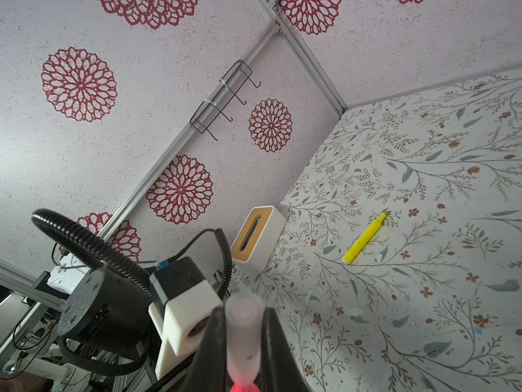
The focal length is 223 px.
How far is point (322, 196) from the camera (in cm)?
60.9
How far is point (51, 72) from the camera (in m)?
0.556
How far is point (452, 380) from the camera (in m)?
0.250
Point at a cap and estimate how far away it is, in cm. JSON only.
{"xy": [242, 333], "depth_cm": 7.8}
